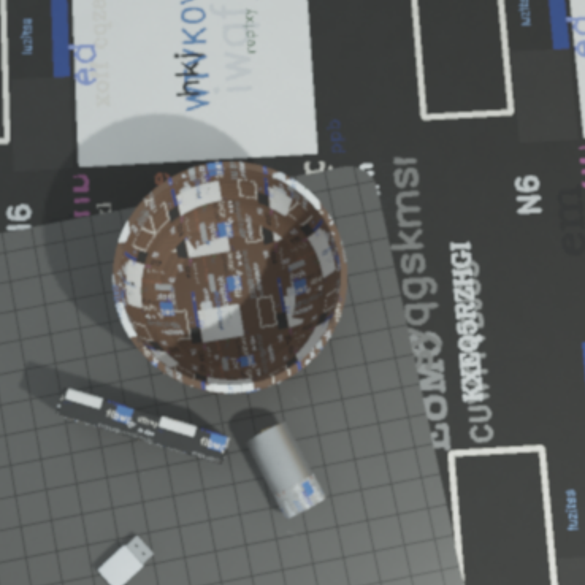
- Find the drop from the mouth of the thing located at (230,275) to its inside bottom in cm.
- 6.2 cm.
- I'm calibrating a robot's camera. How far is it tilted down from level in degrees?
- 79 deg.
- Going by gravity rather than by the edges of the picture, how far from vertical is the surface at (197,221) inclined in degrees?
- 32 deg.
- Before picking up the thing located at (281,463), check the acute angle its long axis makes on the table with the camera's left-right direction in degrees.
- 62 deg.
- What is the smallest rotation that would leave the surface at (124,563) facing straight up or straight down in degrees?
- 1 deg.
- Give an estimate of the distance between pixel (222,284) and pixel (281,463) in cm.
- 11.5 cm.
